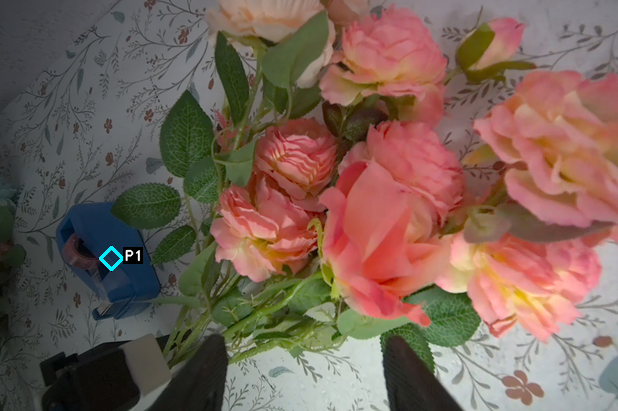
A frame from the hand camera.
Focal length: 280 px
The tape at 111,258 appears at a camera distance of 27.2 centimetres.
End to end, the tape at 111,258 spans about 12.4 centimetres.
